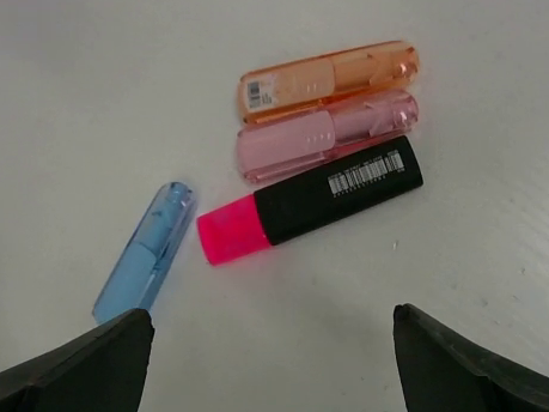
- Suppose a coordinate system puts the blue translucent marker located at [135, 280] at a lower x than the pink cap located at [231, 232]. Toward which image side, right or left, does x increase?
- Right
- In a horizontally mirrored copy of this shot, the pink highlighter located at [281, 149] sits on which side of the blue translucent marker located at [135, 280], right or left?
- Left
